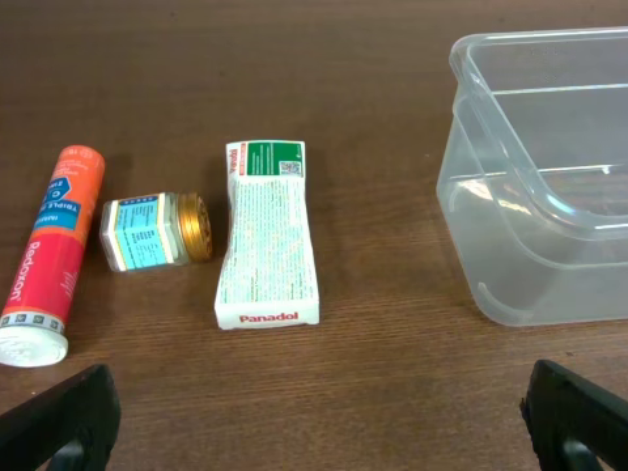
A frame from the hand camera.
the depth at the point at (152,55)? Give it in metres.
Approx. 0.399 metres.
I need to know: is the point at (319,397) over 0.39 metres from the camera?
No.
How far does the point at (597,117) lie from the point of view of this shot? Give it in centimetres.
Approx. 25.9 centimetres.
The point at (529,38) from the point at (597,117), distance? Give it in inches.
Approx. 3.3 inches.
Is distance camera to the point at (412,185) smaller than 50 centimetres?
Yes.
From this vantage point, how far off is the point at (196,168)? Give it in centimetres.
Approx. 30.5 centimetres.
